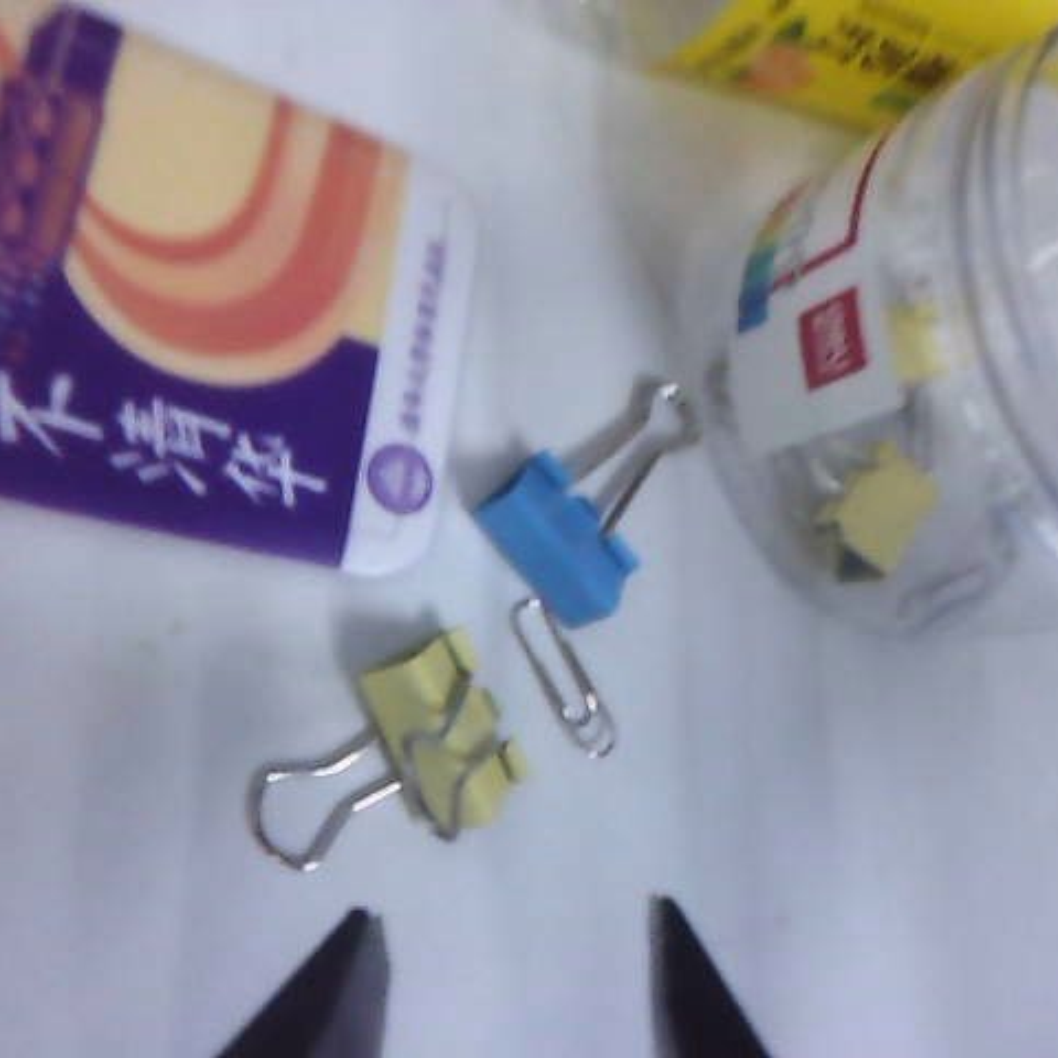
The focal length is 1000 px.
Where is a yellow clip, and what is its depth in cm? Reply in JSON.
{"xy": [869, 527], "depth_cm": 17.2}
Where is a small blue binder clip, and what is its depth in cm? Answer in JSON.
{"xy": [556, 538], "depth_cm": 15.4}
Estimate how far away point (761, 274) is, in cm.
18.0
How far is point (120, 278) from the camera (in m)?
0.132
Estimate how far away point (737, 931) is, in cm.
17.1
